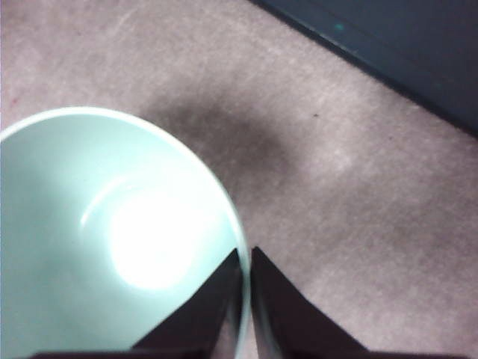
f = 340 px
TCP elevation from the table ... 38mm
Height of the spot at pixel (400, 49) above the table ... 0mm
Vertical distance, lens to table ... 160mm
